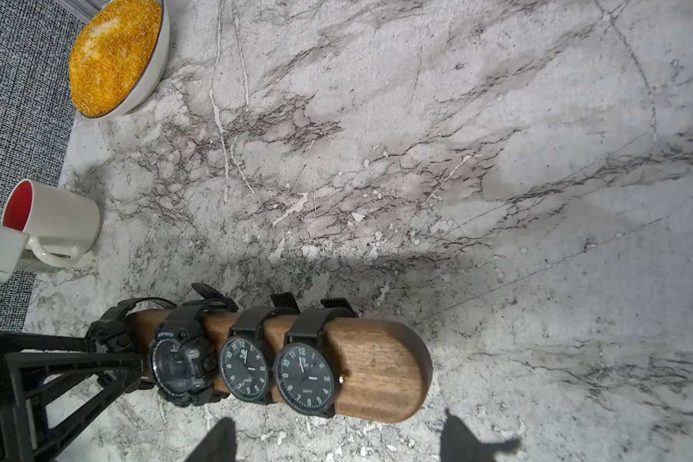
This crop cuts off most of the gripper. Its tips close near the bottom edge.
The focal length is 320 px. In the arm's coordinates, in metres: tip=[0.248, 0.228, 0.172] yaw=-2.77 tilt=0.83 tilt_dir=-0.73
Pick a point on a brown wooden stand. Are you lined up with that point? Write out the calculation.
Brown wooden stand: pixel (380, 353)
Going straight down, the gripper lands at: (408, 401)
Gap right in the image ≈ -0.013 m
Gap up in the image ≈ 0.022 m
Image right, in the arm's axes = (cos(yaw), sin(yaw)) = (cos(-2.77), sin(-2.77)) = (-0.932, -0.363)
Image up, in the arm's axes = (-sin(yaw), cos(yaw)) = (0.363, -0.932)
Move = gap right × image right + gap up × image up = -0.013 × (-0.932, -0.363) + 0.022 × (0.363, -0.932) = (0.020, -0.016) m
New position = tip + move = (0.248, 0.228) + (0.020, -0.016) = (0.268, 0.212) m
Length of the move = √(0.020² + (-0.016)²) = 0.026 m
Lined up (within 0.02 m)? 0.026 ≥ 0.02, so no
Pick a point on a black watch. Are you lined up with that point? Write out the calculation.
Black watch: pixel (244, 361)
Going straight down, the gripper lands at: (408, 401)
Gap right in the image ≈ -0.102 m
Gap up in the image ≈ 0.016 m
Image right, in the arm's axes = (cos(yaw), sin(yaw)) = (cos(-2.77), sin(-2.77)) = (-0.932, -0.363)
Image up, in the arm's axes = (-sin(yaw), cos(yaw)) = (0.363, -0.932)
Move = gap right × image right + gap up × image up = -0.102 × (-0.932, -0.363) + 0.016 × (0.363, -0.932) = (0.101, 0.022) m
New position = tip + move = (0.248, 0.228) + (0.101, 0.022) = (0.349, 0.250) m
Length of the move = √(0.101² + 0.022²) = 0.103 m
Lined up (within 0.02 m)? 0.103 ≥ 0.02, so no
